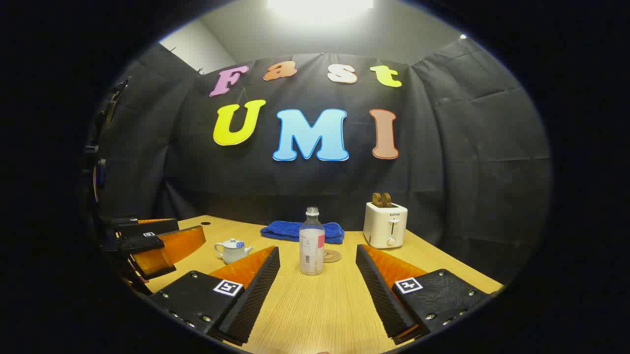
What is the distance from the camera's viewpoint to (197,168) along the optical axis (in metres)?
0.691

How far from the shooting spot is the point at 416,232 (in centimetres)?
66.5

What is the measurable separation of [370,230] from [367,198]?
0.223 meters

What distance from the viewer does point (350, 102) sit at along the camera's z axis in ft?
2.475

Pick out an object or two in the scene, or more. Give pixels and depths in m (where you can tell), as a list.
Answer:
- folded blue towel (283,230): 0.590 m
- wooden table (320,305)
- white toaster (385,223): 0.453 m
- round coaster (332,255): 0.434 m

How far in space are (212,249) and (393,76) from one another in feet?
4.818

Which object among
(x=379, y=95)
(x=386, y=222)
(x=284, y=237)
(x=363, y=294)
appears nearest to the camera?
(x=363, y=294)

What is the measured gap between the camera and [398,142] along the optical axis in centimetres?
71.5

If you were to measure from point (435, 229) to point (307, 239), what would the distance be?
0.773 metres

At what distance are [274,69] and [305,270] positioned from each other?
4.272 ft

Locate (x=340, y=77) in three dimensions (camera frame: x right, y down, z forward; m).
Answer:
(0.157, -0.756, 0.792)

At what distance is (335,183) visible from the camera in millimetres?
713

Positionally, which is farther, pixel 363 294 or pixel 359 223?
pixel 359 223

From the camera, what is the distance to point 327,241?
54.7cm

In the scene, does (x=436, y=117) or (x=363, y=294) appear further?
(x=436, y=117)

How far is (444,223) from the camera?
2.002 ft

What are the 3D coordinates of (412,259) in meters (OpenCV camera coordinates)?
(0.298, 0.276, 0.356)

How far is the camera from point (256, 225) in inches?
28.44
